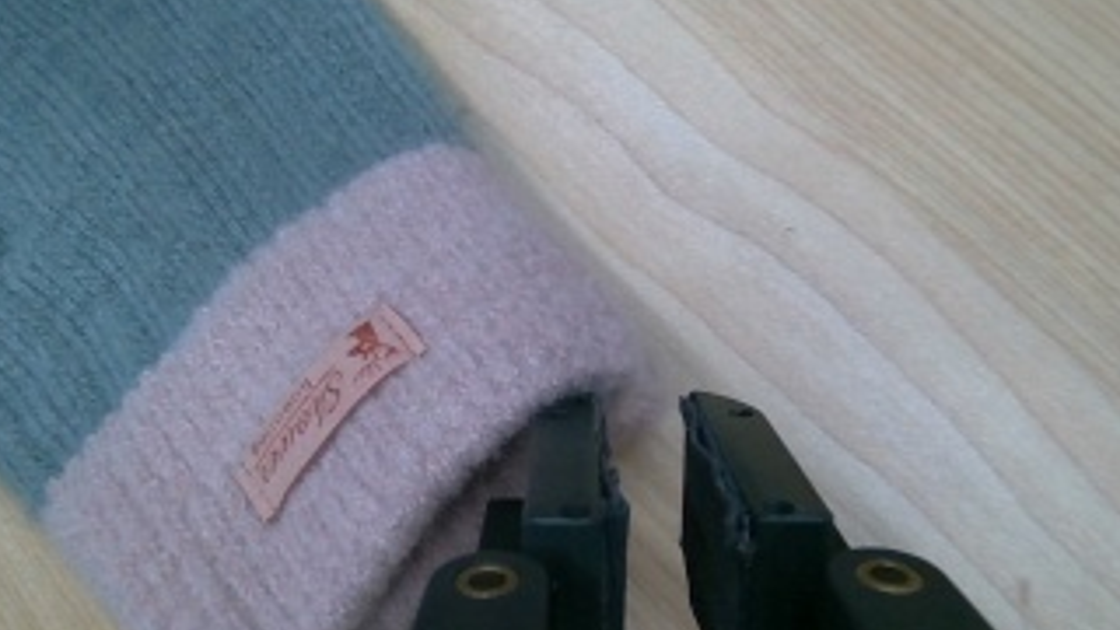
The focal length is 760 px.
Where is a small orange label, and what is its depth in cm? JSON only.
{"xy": [327, 407], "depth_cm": 10.0}
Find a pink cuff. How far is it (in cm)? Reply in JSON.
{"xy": [365, 509], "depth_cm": 9.7}
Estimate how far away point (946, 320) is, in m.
0.14
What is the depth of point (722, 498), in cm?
8.2
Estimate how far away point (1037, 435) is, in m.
0.14
